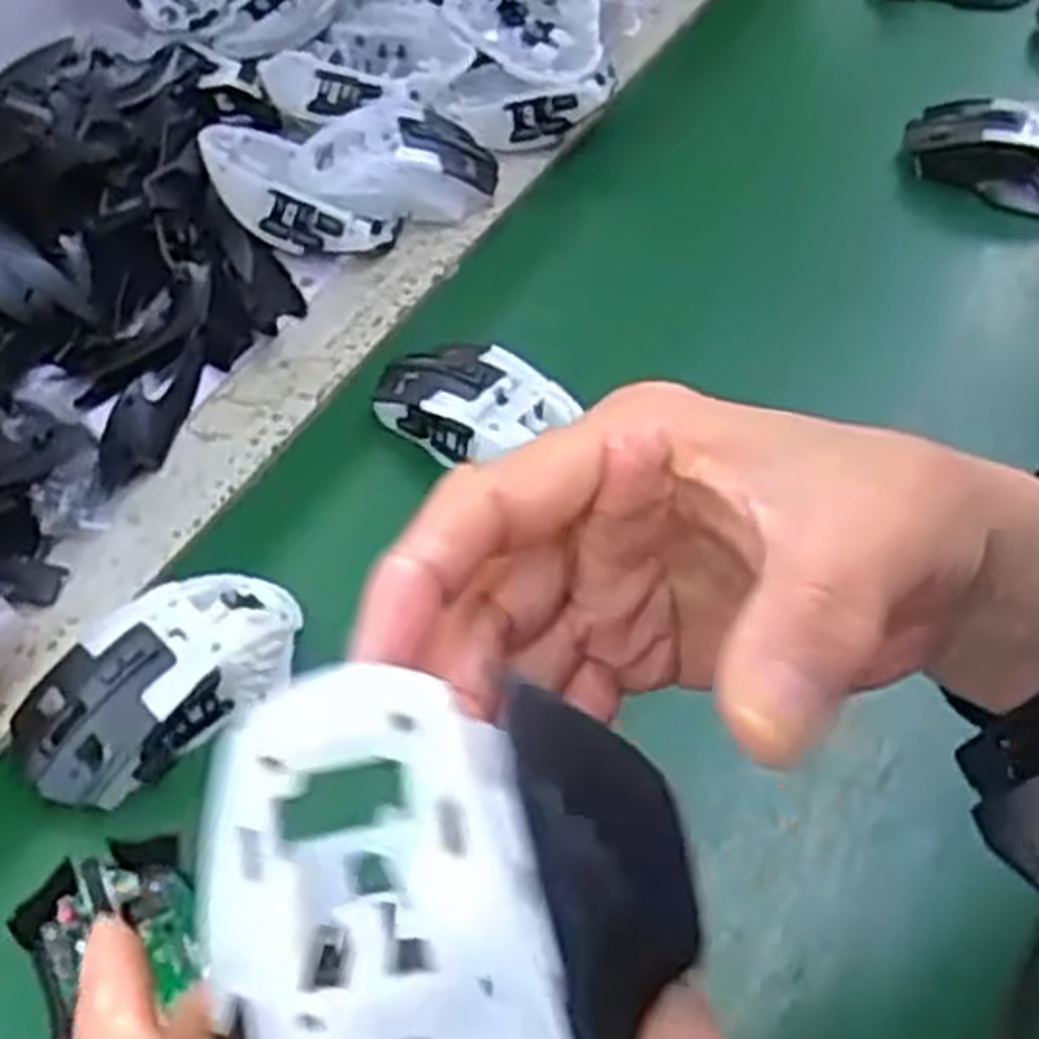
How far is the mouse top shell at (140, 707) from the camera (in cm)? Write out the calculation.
Endpoints: (28, 785), (281, 587)
True size ≈ 12.2 cm
Apparent size = √((281 - 28)² + (785 - 587)²) = 321 px
Focal length ≈ 1210 px
Distance from the camera = focal length · true size / apparent size = 1210 · 12.2 / 321 = 46.0 cm
